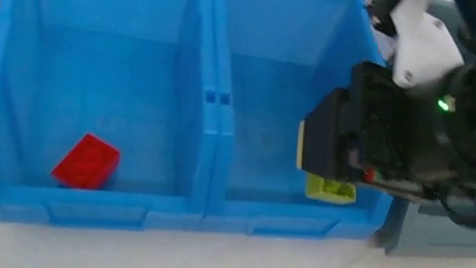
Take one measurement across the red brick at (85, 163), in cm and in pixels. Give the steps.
Actual size ~ 3.7 cm
Endpoints: (69, 151), (107, 180)
Size in the image = sqrt((107 - 69)**2 + (180 - 151)**2) = 48 px
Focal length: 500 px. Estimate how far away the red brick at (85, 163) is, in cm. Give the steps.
Depth = focal length * actual size / size in the image = 500 * 3.7 / 48 = 38.5 cm
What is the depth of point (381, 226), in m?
0.446
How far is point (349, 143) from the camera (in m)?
0.289
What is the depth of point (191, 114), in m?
0.391
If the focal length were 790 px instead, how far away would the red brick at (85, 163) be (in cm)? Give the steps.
Depth = focal length * actual size / size in the image = 790 * 3.7 / 48 = 60.9 cm
